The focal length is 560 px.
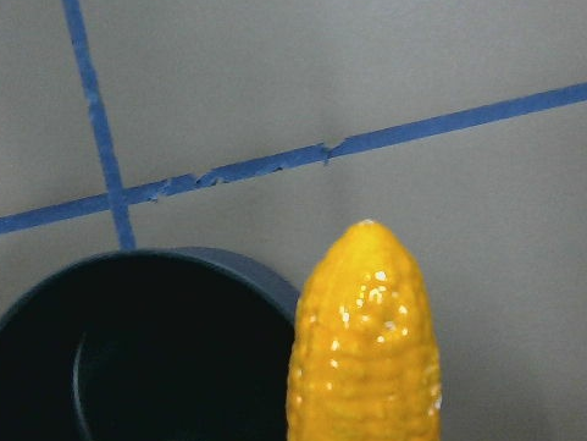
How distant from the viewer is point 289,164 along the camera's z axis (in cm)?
33.1

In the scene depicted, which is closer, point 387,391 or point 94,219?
point 387,391

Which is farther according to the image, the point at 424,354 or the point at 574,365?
the point at 574,365

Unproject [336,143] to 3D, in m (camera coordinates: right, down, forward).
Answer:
(0.025, -0.045, 0.328)

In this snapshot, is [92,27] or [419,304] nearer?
[419,304]

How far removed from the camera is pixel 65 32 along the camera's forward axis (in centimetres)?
34.3

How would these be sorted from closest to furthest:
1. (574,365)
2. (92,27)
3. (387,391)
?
(387,391) < (574,365) < (92,27)

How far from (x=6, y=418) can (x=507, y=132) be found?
307 millimetres

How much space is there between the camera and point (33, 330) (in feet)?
0.981

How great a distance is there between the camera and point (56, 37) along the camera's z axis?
0.344 metres

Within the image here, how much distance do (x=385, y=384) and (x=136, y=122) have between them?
25.4 cm

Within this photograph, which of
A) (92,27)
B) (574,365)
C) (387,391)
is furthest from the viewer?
(92,27)

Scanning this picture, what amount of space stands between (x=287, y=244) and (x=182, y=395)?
10.8 centimetres

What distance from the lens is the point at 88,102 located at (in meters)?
0.343

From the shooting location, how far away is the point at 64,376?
338 millimetres

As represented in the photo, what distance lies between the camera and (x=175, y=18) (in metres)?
0.335

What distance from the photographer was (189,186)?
0.338m

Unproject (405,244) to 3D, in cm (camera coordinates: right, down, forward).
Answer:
(6.5, 1.4, 32.6)

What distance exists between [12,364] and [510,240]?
0.902ft

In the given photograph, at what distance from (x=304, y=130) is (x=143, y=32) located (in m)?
0.113

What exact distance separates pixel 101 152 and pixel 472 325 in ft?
0.793

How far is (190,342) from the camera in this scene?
1.108 feet

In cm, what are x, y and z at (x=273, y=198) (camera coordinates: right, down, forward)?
(-1.1, -1.3, 33.3)
